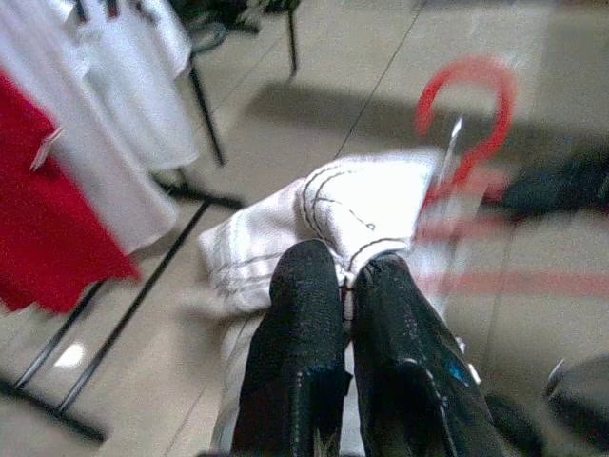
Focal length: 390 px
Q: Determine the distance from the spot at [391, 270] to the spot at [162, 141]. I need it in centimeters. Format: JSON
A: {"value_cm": 91.6}
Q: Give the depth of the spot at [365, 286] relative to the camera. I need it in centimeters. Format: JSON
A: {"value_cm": 7.9}
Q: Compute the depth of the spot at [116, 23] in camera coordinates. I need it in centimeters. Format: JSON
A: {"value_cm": 70.3}
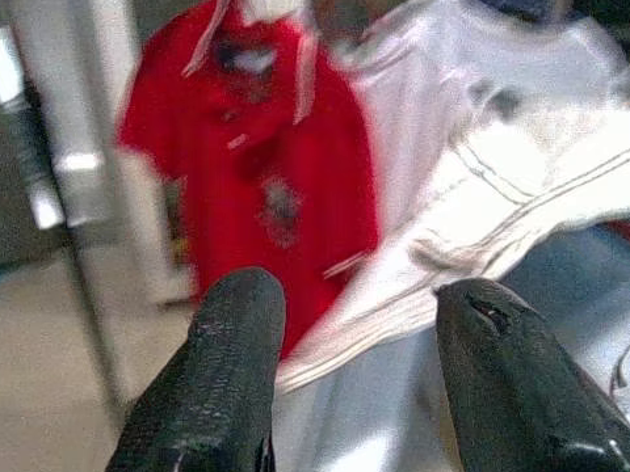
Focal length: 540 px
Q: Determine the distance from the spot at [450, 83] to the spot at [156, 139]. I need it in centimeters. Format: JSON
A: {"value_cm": 44.0}
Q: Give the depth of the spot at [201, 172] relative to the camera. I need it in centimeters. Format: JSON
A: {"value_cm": 80.9}
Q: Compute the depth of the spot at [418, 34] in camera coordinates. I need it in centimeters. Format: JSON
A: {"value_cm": 65.2}
